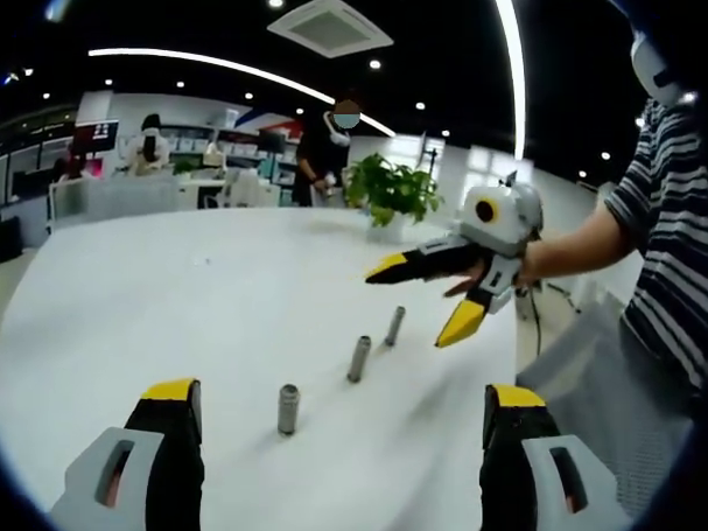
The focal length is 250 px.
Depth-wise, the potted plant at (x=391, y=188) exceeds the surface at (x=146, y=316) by 0.61 metres.
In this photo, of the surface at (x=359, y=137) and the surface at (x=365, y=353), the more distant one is the surface at (x=359, y=137).
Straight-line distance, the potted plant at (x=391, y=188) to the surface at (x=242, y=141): 4.57 metres.
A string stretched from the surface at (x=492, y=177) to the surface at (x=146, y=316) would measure 5.05 metres.
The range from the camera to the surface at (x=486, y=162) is 3.98 metres.
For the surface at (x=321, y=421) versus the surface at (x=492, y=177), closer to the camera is the surface at (x=321, y=421).
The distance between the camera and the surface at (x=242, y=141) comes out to 4.12 metres.
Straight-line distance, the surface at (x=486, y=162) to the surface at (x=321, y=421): 5.06 metres.
